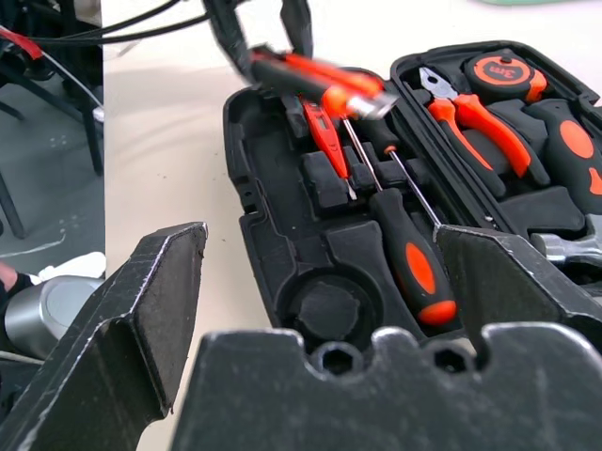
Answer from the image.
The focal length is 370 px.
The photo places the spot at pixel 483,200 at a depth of 23.4 centimeters.
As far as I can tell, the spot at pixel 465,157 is 25.8 centimeters from the camera.
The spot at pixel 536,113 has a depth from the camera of 28.4 centimeters.
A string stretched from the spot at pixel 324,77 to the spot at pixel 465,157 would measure 11.3 centimeters.
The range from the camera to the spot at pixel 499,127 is 27.5 centimeters.
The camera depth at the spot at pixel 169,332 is 7.1 centimeters.
